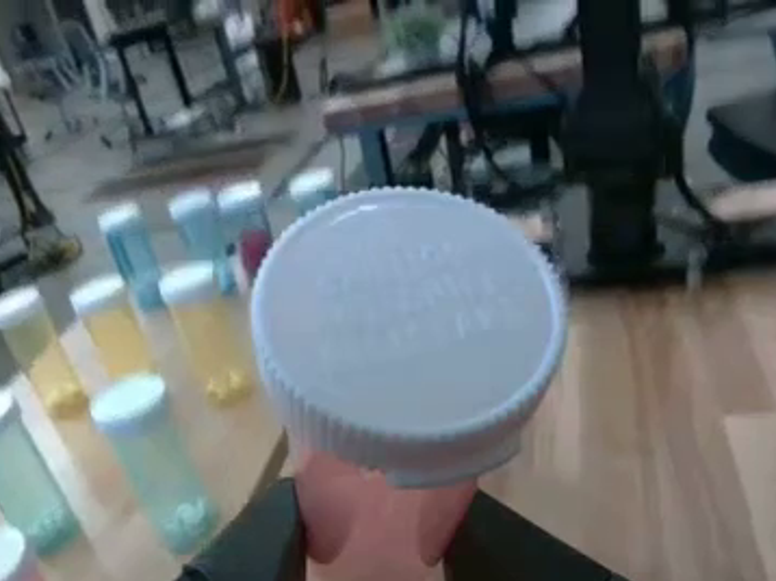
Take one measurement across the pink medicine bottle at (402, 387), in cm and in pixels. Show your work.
Real size ≈ 2.3 cm
Edge pixels: (283, 420), (563, 344)
Size in the image = sqrt((563 - 283)^2 + (420 - 344)^2) = 290 px
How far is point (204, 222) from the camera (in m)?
0.423
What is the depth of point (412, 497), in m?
0.074
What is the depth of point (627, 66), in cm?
54.4
